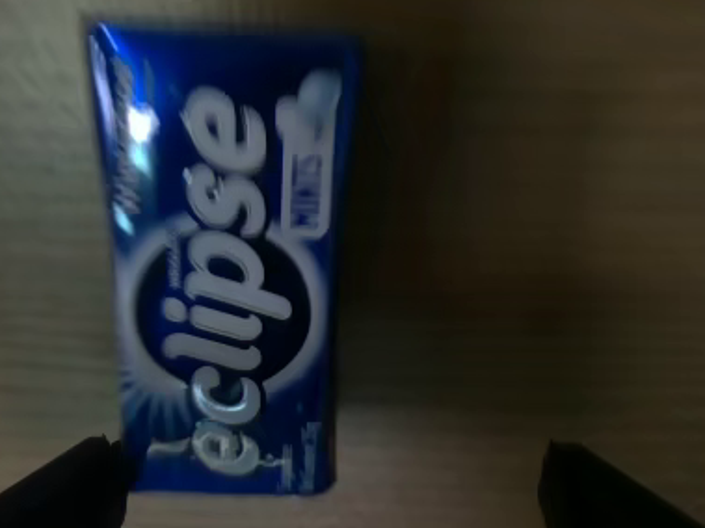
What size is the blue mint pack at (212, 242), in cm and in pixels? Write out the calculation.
Physical size ≈ 6.9 cm
Opposite edges: (198, 490), (224, 33)
Size in the image = √((224 − 198)² + (490 − 33)²) = 458 px
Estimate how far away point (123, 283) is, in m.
0.09
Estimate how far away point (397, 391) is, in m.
0.12
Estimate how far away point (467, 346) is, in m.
0.12
